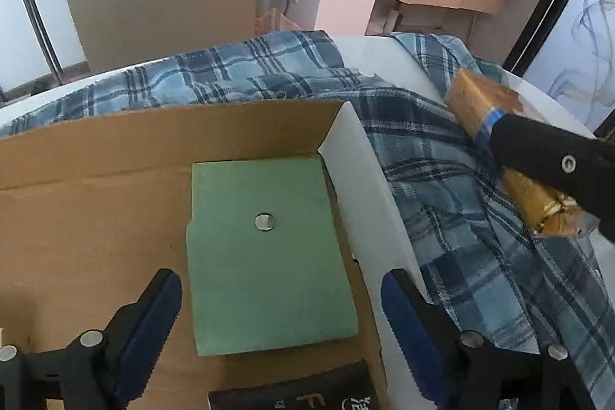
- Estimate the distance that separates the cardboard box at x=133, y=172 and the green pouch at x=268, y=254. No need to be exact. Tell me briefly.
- Around 85 millimetres.
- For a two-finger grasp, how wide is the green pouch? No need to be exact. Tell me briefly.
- Close to 71 millimetres.
